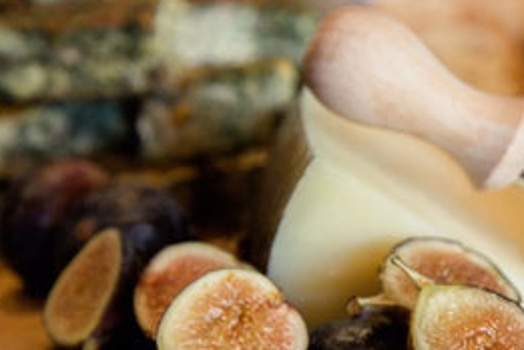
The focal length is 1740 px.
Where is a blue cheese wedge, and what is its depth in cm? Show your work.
Pixel: (215, 109)
Edges: (137, 135), (298, 83)
Size in the image = sqrt((298 - 137)^2 + (135 - 83)^2) = 169 px
Physical size ≈ 5.6 cm
Depth = focal length * physical size / size in the image = 1740 * 5.6 / 169 = 57.7 cm
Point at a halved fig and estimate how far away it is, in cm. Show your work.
Pixel: (436, 270)
Edges: (380, 272), (500, 270)
Size in the image = sqrt((500 - 380)^2 + (272 - 270)^2) = 120 px
Physical size ≈ 3.2 cm
Depth = focal length * physical size / size in the image = 1740 * 3.2 / 120 = 46.4 cm
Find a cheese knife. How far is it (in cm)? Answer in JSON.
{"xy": [512, 151], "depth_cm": 46.7}
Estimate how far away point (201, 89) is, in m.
0.58
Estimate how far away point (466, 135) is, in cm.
46.8
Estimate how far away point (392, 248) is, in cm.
47.1
